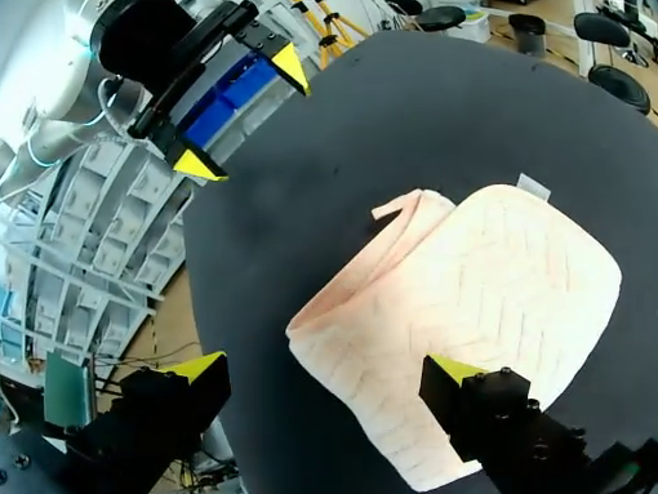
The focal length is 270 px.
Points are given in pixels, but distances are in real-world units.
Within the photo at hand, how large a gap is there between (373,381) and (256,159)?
18.03 inches

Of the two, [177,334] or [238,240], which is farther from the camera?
[177,334]

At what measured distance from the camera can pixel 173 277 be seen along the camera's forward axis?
211.6cm

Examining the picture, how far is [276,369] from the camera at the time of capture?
0.28 meters

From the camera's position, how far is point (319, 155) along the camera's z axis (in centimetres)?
39.2

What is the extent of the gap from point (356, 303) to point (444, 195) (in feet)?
0.50

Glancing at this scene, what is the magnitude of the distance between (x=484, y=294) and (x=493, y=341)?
3.2 centimetres

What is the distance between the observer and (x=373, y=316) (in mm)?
187

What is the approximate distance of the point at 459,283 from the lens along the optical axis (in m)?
0.17

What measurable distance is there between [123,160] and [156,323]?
1.42 m

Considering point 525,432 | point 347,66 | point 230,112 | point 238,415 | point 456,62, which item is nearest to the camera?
point 525,432

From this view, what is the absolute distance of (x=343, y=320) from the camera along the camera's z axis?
0.20 metres

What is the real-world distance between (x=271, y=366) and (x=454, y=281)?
0.22 m

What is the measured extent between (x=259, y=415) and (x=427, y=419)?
20.7 centimetres

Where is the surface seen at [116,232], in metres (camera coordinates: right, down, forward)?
(-1.618, -0.142, 1.614)

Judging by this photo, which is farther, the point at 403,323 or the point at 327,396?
the point at 327,396

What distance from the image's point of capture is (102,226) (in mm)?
1597

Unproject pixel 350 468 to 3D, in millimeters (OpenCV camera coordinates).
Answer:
(20, 201, 187)

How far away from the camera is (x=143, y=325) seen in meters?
2.17

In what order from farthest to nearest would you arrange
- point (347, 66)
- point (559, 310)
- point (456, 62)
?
1. point (347, 66)
2. point (456, 62)
3. point (559, 310)

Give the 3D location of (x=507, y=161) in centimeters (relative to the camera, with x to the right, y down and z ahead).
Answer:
(18.9, -9.4, 23.3)

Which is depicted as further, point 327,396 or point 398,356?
point 327,396

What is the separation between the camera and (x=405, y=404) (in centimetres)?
15.7
